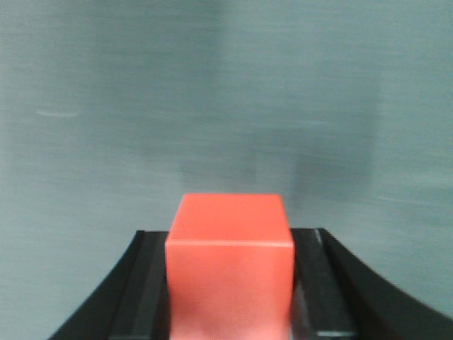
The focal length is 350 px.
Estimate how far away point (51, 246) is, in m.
0.17
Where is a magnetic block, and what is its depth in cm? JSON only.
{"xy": [230, 244], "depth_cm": 9.3}
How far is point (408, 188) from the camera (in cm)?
15.4
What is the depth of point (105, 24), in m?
0.14
